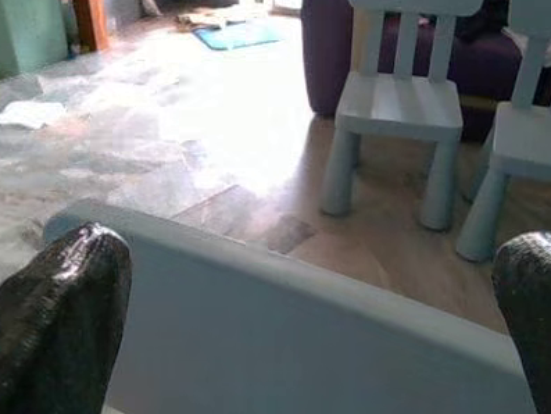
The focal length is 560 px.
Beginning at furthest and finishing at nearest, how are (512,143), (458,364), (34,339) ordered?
(512,143)
(458,364)
(34,339)

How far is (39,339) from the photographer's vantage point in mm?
65

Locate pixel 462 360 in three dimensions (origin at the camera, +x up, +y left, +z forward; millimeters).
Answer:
(-83, -102, 307)

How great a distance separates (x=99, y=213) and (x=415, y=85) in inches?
48.61

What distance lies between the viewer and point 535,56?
132.8 cm

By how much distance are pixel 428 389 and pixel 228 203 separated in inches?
48.65

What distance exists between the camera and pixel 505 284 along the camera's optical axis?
101 mm

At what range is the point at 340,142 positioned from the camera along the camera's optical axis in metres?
1.38

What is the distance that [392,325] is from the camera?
0.32m

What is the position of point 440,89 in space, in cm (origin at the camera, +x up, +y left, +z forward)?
(30.4, -42.5, 145.8)

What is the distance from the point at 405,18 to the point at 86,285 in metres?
1.52

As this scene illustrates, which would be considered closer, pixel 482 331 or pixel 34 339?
pixel 34 339

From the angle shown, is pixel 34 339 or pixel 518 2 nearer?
pixel 34 339

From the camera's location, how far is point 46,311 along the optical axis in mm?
69

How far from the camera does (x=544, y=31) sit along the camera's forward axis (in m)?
1.29

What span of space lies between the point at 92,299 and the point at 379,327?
262 mm

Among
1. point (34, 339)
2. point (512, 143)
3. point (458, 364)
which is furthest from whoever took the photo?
point (512, 143)

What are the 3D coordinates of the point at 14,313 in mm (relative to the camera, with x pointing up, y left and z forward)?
(-13, 32, 68)

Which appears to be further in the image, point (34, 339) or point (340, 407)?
point (340, 407)

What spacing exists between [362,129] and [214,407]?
1.02 metres

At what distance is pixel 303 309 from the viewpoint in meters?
0.34

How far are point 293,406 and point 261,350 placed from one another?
0.151 feet

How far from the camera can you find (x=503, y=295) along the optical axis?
0.10 meters
